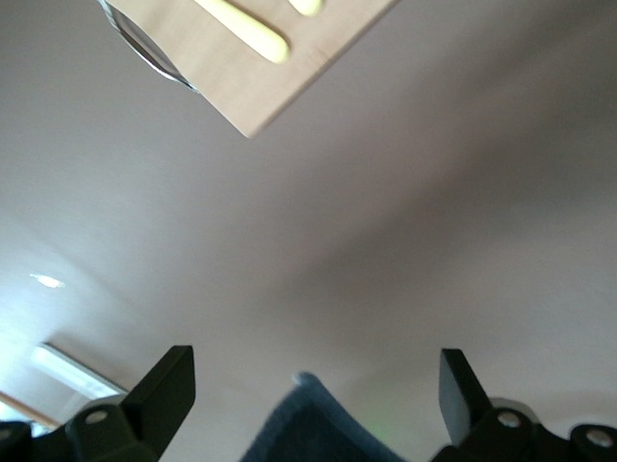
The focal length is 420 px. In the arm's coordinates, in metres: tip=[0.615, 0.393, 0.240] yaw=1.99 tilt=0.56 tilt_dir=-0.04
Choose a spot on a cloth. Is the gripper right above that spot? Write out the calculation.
Cloth: pixel (313, 430)
Going straight down, the gripper lands at: (408, 116)
Error right in the image ≈ 0.005 m (measured in the arm's xy plane; from this camera angle, the point appears left of the landing spot)
Error up in the image ≈ -0.008 m
Image right, in the arm's axes = (cos(yaw), sin(yaw)) = (cos(1.99), sin(1.99)) = (-0.407, 0.913)
Image up, in the arm's axes = (-sin(yaw), cos(yaw)) = (-0.913, -0.407)
Move = error right × image right + error up × image up = 0.005 × (-0.407, 0.913) + (-0.008) × (-0.913, -0.407) = (0.005, 0.008) m
New position = tip + move = (0.615, 0.393) + (0.005, 0.008) = (0.620, 0.401) m
Length of the move = √(0.005² + 0.008²) = 0.009 m
Lined up (within 0.02 m)? 0.009 < 0.02, so yes
